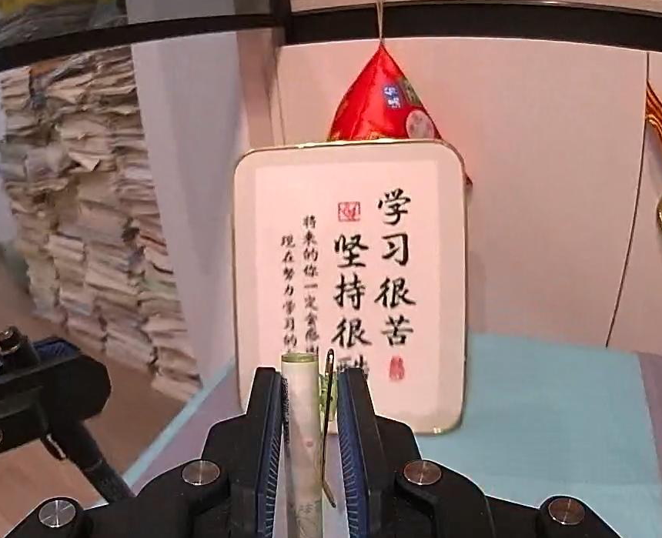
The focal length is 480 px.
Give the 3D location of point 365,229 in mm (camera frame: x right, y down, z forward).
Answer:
(27, -31, 377)

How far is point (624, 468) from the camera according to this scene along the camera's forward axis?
31.0cm

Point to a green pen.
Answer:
[304,503]

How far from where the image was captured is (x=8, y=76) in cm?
104.6

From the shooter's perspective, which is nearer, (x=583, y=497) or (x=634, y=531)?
(x=634, y=531)

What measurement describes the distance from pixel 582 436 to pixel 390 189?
26.9 cm

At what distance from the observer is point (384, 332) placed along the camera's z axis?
37.8 centimetres

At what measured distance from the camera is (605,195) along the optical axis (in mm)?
536

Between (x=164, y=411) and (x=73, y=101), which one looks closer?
(x=73, y=101)

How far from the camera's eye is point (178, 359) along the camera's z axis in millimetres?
1145

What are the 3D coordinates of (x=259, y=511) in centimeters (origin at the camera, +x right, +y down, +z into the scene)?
(-1.2, 4.2, 7.4)

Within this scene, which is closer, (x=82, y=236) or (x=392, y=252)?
(x=392, y=252)

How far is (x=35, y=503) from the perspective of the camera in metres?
0.84

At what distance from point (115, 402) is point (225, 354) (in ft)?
1.59

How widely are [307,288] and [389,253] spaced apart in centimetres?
7.2

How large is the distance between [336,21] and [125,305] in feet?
3.01

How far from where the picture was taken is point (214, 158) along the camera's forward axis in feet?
2.34

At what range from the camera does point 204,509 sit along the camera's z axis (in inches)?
2.83
